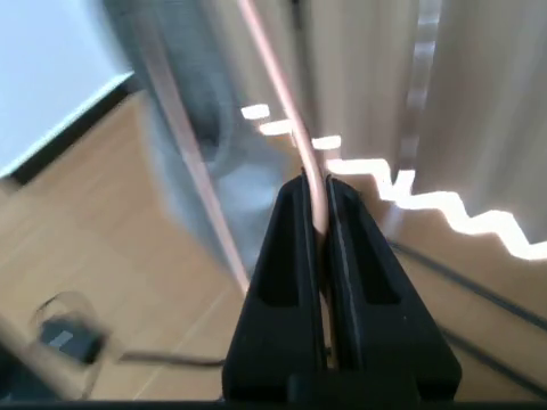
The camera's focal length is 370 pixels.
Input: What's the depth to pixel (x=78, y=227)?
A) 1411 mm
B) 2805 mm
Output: A)
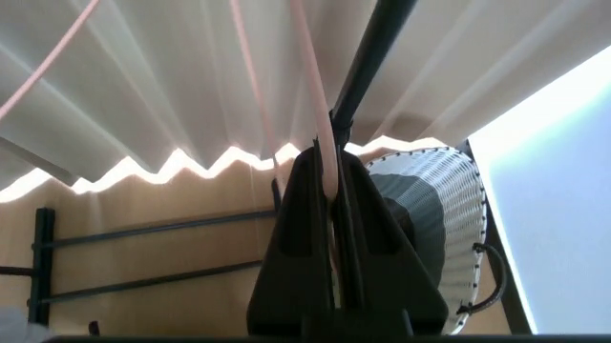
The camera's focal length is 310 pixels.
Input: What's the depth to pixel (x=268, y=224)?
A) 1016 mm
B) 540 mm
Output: A)
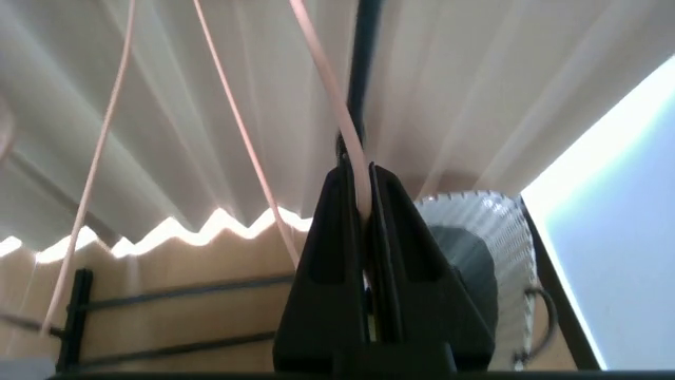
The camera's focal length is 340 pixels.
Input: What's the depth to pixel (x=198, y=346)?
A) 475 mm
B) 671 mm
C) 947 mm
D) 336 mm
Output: C)
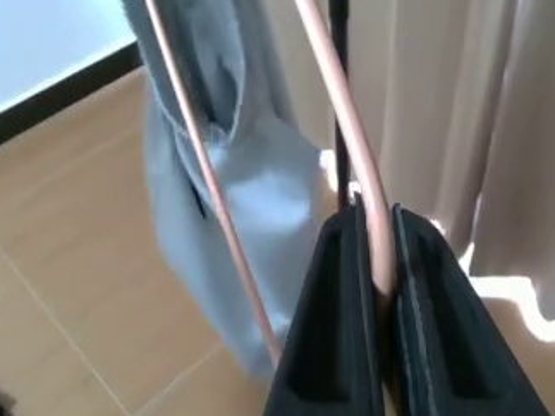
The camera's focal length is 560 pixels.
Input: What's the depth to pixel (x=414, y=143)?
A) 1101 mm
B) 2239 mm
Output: A)
